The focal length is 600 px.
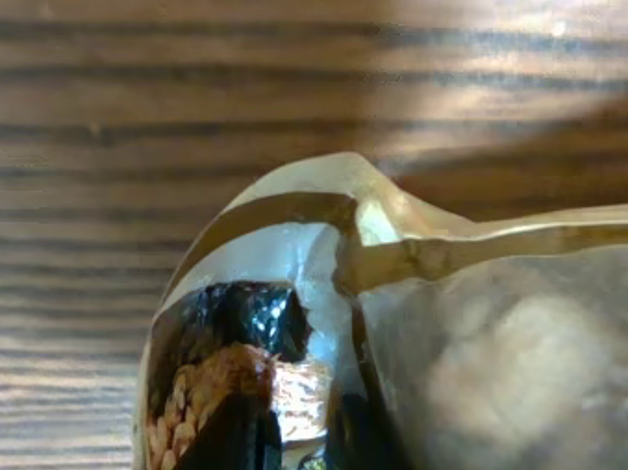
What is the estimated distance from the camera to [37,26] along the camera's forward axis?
0.063m

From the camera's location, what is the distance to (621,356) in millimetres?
84

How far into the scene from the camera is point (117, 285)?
0.080 meters

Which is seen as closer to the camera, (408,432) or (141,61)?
(141,61)

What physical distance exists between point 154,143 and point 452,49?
36mm

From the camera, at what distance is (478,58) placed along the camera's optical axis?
0.217 ft

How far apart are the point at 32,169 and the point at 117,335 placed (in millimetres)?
27

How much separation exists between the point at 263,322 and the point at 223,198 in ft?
0.059

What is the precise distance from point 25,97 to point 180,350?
38 mm

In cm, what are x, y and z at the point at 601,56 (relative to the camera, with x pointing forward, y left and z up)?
(6.6, -3.1, 2.0)

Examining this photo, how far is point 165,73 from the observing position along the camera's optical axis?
0.066 metres

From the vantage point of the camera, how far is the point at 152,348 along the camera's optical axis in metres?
0.084

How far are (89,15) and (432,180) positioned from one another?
4.3 cm

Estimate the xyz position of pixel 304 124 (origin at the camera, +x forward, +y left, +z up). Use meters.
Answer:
(0.070, 0.001, 0.013)

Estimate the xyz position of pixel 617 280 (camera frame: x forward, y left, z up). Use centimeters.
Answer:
(8.0, -3.9, -0.6)

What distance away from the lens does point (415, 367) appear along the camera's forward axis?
83 mm

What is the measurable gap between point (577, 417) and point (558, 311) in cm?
1.7

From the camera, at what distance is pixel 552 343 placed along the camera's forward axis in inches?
3.26

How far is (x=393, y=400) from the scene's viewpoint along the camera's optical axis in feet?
0.278
